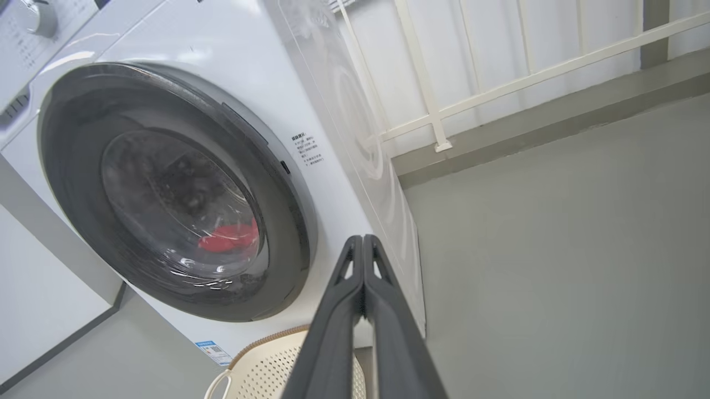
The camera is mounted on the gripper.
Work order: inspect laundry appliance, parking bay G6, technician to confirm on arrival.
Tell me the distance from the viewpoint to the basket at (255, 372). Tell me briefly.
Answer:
The distance from the camera to the basket at (255, 372) is 59.5 cm.
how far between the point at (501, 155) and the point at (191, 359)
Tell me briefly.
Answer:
From the point at (501, 155) to the point at (191, 359) it is 128.9 cm.
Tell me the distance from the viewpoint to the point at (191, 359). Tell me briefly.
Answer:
The range from the camera to the point at (191, 359) is 84.5 cm.
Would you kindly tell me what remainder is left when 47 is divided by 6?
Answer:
Dividing 47 by 6 leaves a remainder of 5.
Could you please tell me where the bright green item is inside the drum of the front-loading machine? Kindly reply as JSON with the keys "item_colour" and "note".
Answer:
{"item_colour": "red", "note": "The bright item visible inside the drum is red, not green; it is in the lower part of the drum, seen through the round door."}
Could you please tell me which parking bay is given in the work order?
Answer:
Bay G6
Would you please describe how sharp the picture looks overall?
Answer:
Somewhat soft and hazy
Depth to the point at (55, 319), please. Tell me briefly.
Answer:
From the lens, the point at (55, 319) is about 132.7 cm away.
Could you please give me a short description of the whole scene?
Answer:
A white front-loading washing machine with a dark round door stands on a grey floor, and something red is visible inside its drum. A light-coloured basket with holes sits in front of it, partly behind the dark gripper at the bottom of the picture. A white railing runs along a low ledge in the background.
